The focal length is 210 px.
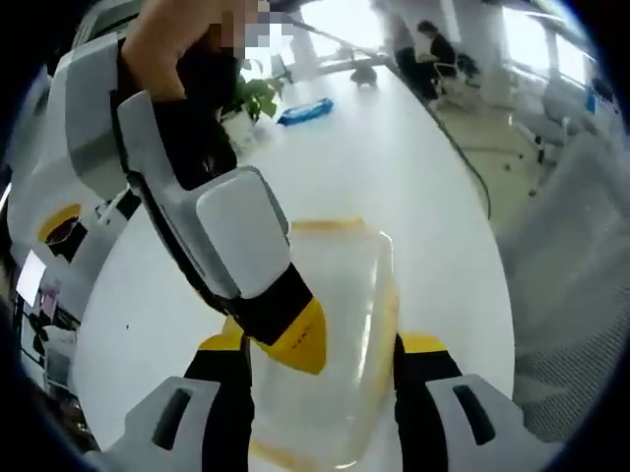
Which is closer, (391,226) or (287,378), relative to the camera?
(287,378)

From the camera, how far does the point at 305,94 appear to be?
0.884 metres

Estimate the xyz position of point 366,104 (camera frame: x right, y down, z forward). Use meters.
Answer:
(0.140, -0.406, 0.542)

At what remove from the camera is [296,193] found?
0.333 m

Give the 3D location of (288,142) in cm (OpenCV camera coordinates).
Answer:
(-8.2, -23.9, 48.8)

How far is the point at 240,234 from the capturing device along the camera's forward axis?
0.166 ft

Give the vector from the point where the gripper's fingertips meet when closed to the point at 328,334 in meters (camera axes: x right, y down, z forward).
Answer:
(0.009, 0.042, 0.057)

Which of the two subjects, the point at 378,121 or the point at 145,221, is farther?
the point at 145,221

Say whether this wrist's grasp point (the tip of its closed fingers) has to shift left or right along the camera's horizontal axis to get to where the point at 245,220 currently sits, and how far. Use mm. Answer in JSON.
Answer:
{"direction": "left", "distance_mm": 17}

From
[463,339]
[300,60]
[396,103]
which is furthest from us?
[300,60]

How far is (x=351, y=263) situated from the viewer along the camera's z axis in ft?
0.733

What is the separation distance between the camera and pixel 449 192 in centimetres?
24.3

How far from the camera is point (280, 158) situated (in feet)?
1.436

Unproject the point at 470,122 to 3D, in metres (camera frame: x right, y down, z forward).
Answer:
(1.728, -1.323, 1.690)

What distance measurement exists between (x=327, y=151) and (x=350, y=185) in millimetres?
132

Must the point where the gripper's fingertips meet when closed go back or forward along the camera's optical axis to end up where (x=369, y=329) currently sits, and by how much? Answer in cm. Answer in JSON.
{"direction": "forward", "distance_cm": 4.9}

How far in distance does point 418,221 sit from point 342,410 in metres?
0.217

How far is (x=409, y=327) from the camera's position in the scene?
0.163 meters

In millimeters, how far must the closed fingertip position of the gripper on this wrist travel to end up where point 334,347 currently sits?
71

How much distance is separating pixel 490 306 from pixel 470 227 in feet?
0.320

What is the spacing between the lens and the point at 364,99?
580 millimetres

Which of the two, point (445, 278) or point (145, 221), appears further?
point (145, 221)

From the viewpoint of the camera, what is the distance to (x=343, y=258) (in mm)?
231

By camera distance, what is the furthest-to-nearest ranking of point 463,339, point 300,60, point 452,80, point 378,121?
point 300,60
point 452,80
point 378,121
point 463,339

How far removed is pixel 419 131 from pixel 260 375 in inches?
19.11

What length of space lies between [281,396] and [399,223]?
227 millimetres

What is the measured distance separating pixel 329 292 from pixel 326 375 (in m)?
0.085
